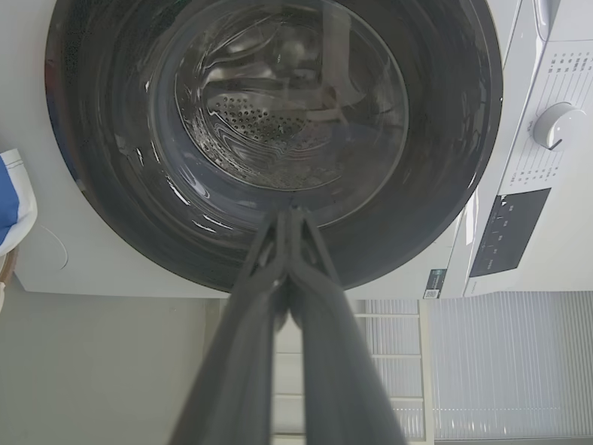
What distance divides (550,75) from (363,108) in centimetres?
21.5

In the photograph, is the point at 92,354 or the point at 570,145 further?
the point at 92,354

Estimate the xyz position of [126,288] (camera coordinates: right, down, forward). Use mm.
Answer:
(-283, 108, 628)

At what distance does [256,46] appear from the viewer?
41.5 centimetres

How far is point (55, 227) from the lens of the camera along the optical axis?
1.817 ft

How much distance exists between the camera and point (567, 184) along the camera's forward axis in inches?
20.46

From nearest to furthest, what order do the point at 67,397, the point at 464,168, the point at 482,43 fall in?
the point at 482,43, the point at 464,168, the point at 67,397

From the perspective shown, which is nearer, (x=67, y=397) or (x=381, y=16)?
(x=381, y=16)

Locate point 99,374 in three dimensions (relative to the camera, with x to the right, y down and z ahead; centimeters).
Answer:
(-48.3, 37.2, 93.2)

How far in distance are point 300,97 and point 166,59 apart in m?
0.162

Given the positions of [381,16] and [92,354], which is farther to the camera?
[92,354]

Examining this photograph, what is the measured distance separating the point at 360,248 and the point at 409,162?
0.446 ft

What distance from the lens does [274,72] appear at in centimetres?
43.5

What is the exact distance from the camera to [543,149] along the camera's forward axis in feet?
1.505

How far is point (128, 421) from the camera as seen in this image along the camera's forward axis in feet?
3.274

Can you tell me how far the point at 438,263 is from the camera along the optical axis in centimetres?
56.5

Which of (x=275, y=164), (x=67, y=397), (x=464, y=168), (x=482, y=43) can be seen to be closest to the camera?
(x=482, y=43)

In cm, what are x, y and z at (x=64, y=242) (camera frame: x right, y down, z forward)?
(-35.7, 3.1, 57.2)

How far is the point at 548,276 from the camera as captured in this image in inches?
25.46

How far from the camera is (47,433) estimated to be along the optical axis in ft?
2.485

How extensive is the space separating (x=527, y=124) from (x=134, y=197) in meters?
0.496

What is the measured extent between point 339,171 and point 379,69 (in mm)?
142

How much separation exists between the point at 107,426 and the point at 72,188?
75.8cm
